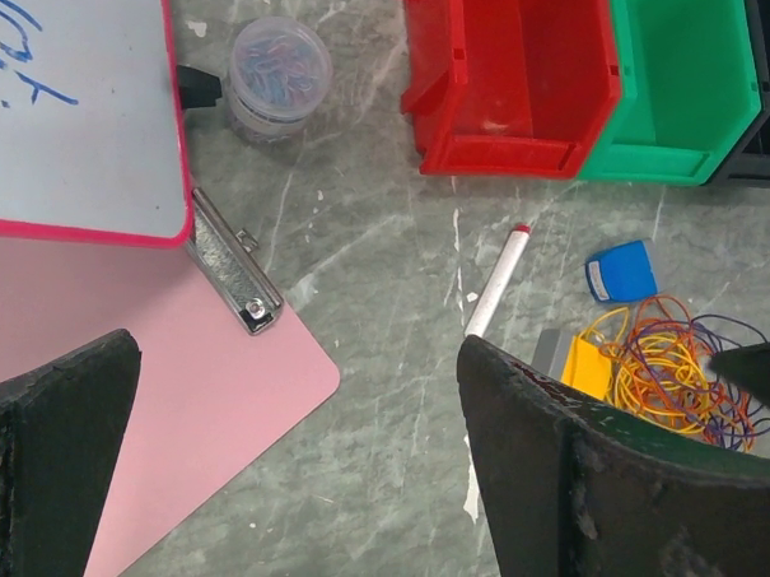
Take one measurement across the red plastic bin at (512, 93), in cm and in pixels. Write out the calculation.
True span: about 13.3 cm
Edge pixels: (411, 71), (617, 71)
Apparent span = 617 - 411 = 206 px
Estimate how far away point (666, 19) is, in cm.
44.2
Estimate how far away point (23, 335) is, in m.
0.308
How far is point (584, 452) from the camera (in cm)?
7.8
